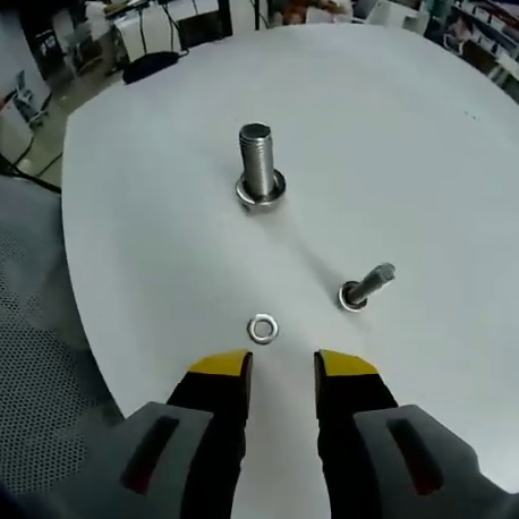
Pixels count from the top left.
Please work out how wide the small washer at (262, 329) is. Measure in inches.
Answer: 0.8 inches.
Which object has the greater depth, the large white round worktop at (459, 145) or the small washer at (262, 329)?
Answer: The large white round worktop.
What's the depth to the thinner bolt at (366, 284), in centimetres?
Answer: 11.6 centimetres.
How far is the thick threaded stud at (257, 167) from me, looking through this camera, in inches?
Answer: 5.6 inches.
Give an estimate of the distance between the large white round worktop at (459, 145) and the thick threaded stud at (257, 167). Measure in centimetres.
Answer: 29.1 centimetres.
